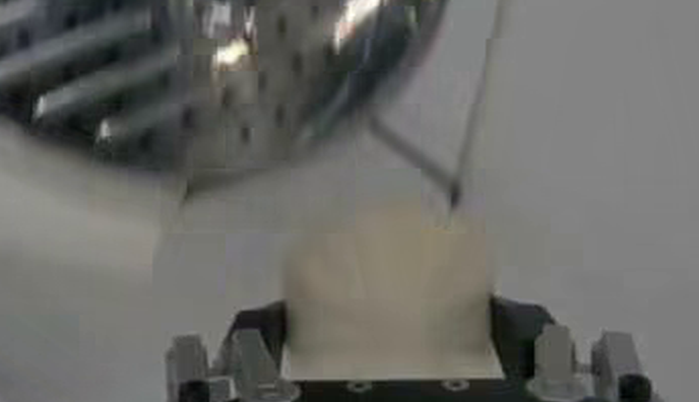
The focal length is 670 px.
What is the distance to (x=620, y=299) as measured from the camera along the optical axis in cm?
62.5

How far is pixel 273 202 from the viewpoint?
527 mm

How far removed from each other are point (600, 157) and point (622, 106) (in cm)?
6.3

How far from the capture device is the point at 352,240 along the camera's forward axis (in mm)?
231

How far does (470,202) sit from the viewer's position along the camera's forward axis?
1.894 ft

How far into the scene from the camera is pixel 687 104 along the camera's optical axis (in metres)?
0.690

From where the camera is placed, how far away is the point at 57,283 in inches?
17.90

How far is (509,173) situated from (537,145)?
42 millimetres

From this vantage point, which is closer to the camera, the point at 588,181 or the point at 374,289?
the point at 374,289

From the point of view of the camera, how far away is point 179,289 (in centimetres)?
49.1

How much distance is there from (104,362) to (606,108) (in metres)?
0.497

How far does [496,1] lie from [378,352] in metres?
0.508

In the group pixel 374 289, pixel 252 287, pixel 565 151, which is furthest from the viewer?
pixel 565 151

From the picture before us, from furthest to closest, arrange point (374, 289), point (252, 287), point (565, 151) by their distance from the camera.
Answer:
point (565, 151)
point (252, 287)
point (374, 289)

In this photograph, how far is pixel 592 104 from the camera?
63.7 cm

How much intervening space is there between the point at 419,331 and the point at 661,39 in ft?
1.894

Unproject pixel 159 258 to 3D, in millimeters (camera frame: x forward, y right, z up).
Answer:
(485, -136, -41)

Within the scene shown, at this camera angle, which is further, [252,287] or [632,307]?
[632,307]

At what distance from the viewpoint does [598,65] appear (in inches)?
25.39

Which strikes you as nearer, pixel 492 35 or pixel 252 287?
pixel 252 287

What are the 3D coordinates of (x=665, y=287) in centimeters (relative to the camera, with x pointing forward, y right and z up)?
(65.2, 30.9, -8.4)

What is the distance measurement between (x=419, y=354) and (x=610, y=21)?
542mm

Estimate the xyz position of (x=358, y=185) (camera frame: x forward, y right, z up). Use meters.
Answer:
(0.561, 0.008, 0.013)
